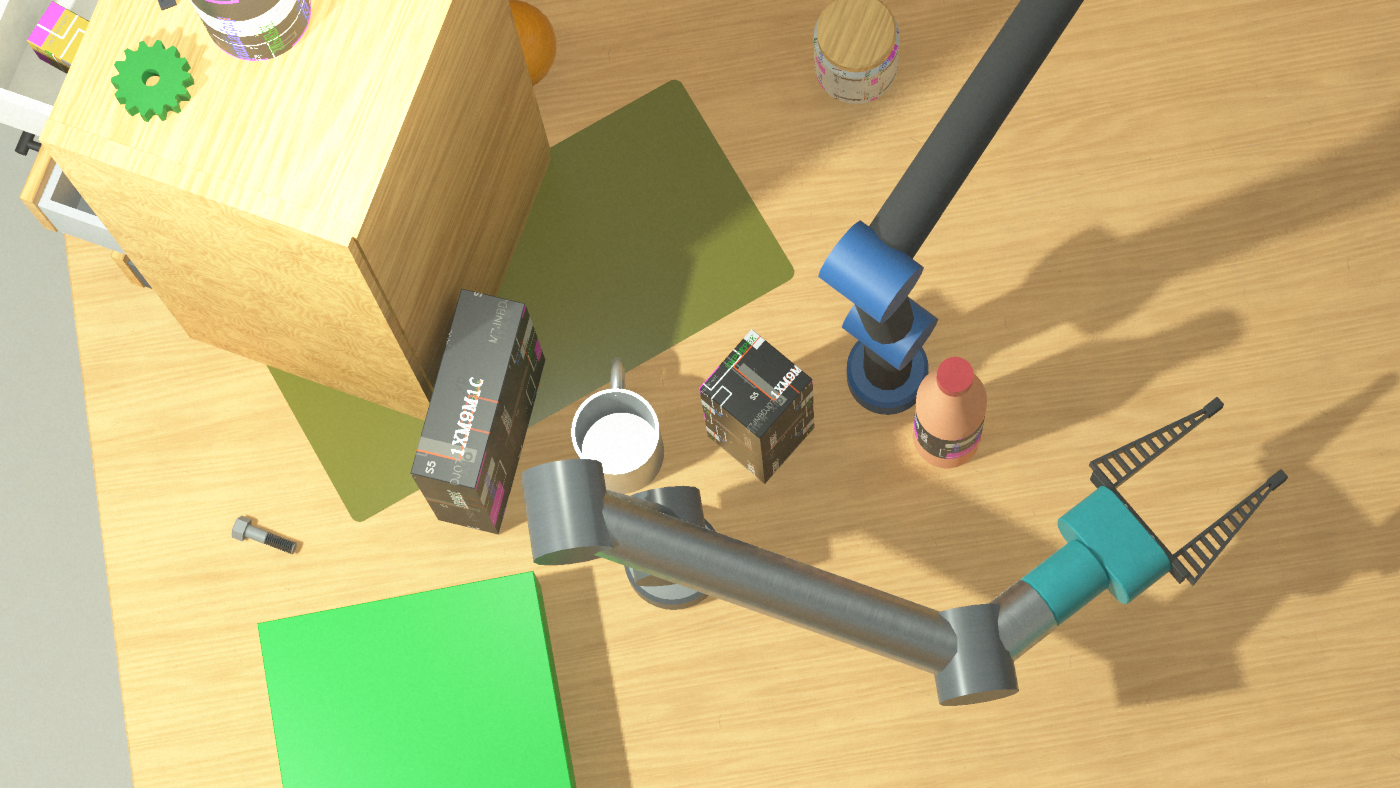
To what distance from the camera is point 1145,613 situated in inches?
116.90

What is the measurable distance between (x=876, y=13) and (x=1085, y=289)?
310 mm

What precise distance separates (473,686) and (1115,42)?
0.829m

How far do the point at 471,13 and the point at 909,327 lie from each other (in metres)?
0.474

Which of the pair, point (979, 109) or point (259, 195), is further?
point (979, 109)

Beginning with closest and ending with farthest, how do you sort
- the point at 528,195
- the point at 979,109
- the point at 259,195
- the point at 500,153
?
the point at 259,195
the point at 979,109
the point at 500,153
the point at 528,195

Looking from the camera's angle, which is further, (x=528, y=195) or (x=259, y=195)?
(x=528, y=195)

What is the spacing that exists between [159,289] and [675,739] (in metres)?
0.591

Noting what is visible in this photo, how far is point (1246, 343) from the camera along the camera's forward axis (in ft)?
9.911

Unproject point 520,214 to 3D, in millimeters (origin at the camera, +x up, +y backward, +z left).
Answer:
(160, -3035, 160)

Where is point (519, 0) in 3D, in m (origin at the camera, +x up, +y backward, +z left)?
(0.362, -3.123, 0.166)

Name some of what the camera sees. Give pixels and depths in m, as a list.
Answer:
- bolt (260,535): 3.002 m
- bottle (949,414): 2.846 m

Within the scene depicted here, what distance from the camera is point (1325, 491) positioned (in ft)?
9.802

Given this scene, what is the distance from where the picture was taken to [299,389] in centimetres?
304.7

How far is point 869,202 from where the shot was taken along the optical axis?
3065mm

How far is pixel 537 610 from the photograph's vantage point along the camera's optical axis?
2.914m

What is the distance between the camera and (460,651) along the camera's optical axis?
9.542ft

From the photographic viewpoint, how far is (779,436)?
2.899m
